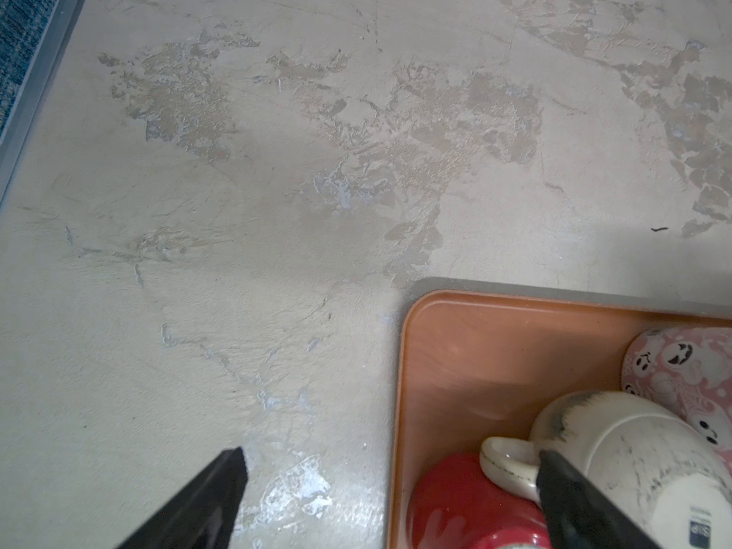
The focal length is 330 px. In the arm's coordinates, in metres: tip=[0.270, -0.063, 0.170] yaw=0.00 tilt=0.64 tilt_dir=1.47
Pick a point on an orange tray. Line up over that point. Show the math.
Orange tray: pixel (495, 353)
Where the gripper would land: (371, 359)
Offset right in the picture ≈ 0.097 m
Offset up in the picture ≈ 0.003 m
Picture right, in the arm's axes = (cos(yaw), sin(yaw)) = (cos(0.00), sin(0.00)) = (1.000, 0.000)
Picture up, in the arm's axes = (-sin(yaw), cos(yaw)) = (0.000, 1.000)
Move = offset right · picture right + offset up · picture up = 0.097 · (1.000, 0.000) + 0.003 · (0.000, 1.000) = (0.097, 0.003) m
New position = tip + move = (0.270, -0.063) + (0.097, 0.003) = (0.367, -0.060) m
Length of the move = √(0.097² + 0.003²) = 0.097 m
Lined up to begin with (within 0.02 m)? 0.097 ≥ 0.02, so no
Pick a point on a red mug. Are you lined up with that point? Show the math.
Red mug: pixel (466, 515)
Where the gripper would land: (371, 359)
Offset right in the picture ≈ 0.049 m
Offset up in the picture ≈ -0.068 m
Picture right, in the arm's axes = (cos(yaw), sin(yaw)) = (cos(0.00), sin(0.00)) = (1.000, 0.000)
Picture up, in the arm's axes = (-sin(yaw), cos(yaw)) = (0.000, 1.000)
Move = offset right · picture right + offset up · picture up = 0.049 · (1.000, 0.000) + (-0.068) · (0.000, 1.000) = (0.049, -0.068) m
New position = tip + move = (0.270, -0.063) + (0.049, -0.068) = (0.319, -0.131) m
Length of the move = √(0.049² + (-0.068)²) = 0.084 m
Lined up (within 0.02 m)? 0.084 ≥ 0.02, so no
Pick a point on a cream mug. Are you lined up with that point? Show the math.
Cream mug: pixel (648, 461)
Where the gripper would land: (371, 359)
Offset right in the picture ≈ 0.139 m
Offset up in the picture ≈ -0.037 m
Picture right, in the arm's axes = (cos(yaw), sin(yaw)) = (cos(0.00), sin(0.00)) = (1.000, 0.000)
Picture up, in the arm's axes = (-sin(yaw), cos(yaw)) = (0.000, 1.000)
Move = offset right · picture right + offset up · picture up = 0.139 · (1.000, 0.000) + (-0.037) · (0.000, 1.000) = (0.139, -0.037) m
New position = tip + move = (0.270, -0.063) + (0.139, -0.037) = (0.409, -0.100) m
Length of the move = √(0.139² + (-0.037)²) = 0.144 m
Lined up (within 0.02 m)? 0.144 ≥ 0.02, so no
